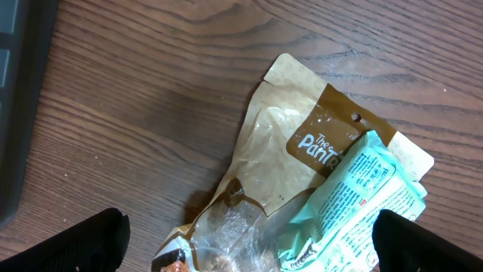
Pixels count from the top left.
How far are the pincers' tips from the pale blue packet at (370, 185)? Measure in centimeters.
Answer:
roughly 12.1 cm
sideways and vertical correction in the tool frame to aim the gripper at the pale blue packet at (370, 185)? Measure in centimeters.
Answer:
9.2 cm right and 3.6 cm down
